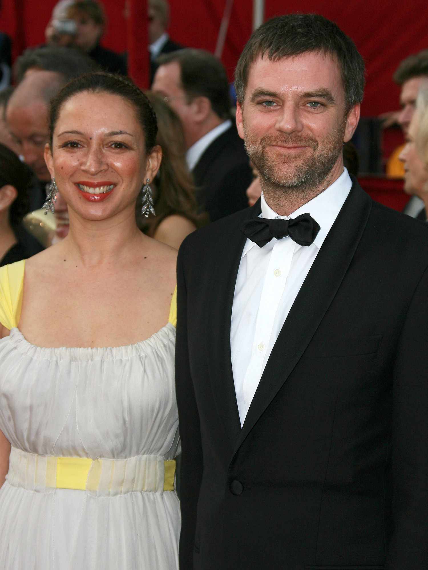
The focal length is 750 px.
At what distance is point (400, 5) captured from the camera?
20.7ft

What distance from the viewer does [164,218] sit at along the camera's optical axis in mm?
3062

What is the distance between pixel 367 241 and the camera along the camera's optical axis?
1.59 metres

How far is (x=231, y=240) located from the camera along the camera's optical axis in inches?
70.7

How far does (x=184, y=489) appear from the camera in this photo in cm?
178

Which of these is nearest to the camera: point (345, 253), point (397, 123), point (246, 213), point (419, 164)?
point (345, 253)

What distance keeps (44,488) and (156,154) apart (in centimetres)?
99

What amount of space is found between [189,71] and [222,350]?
3.18 metres

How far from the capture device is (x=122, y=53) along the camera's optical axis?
6.78 metres

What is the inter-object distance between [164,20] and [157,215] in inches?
151

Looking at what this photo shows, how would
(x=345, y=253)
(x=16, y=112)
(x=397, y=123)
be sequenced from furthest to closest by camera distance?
(x=397, y=123) > (x=16, y=112) > (x=345, y=253)

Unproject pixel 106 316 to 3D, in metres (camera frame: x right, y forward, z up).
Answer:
(-0.30, 2.09, -0.09)

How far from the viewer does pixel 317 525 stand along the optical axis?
1528 millimetres

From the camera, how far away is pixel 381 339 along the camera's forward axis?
1.49 meters

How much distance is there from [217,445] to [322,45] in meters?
0.91

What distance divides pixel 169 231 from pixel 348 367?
1636 millimetres

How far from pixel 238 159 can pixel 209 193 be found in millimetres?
267

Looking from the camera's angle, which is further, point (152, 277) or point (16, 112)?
point (16, 112)

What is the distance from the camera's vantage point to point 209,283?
5.71 ft

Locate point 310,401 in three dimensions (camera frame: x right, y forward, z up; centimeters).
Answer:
(20, 153, -24)

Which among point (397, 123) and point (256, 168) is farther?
point (397, 123)

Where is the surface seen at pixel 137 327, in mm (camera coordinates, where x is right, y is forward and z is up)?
(-209, 2066, -117)

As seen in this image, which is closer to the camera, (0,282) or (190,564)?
(190,564)
